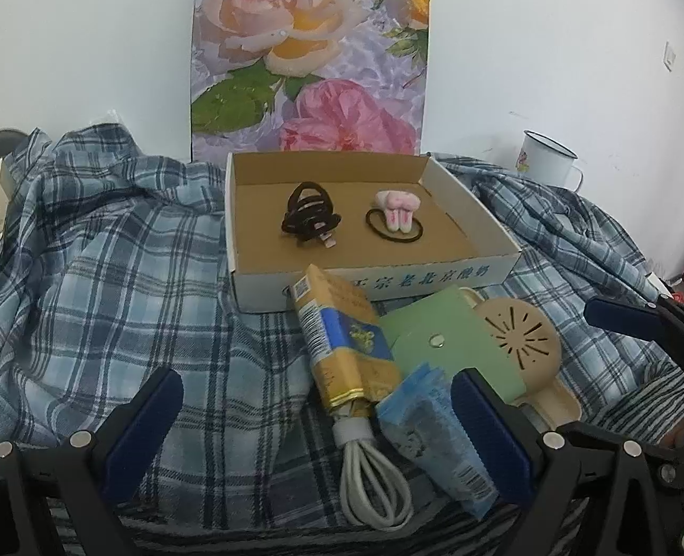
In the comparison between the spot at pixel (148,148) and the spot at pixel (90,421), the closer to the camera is the spot at pixel (90,421).
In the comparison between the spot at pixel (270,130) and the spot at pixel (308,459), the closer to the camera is the spot at pixel (308,459).
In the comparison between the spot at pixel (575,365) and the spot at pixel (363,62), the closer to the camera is the spot at pixel (575,365).
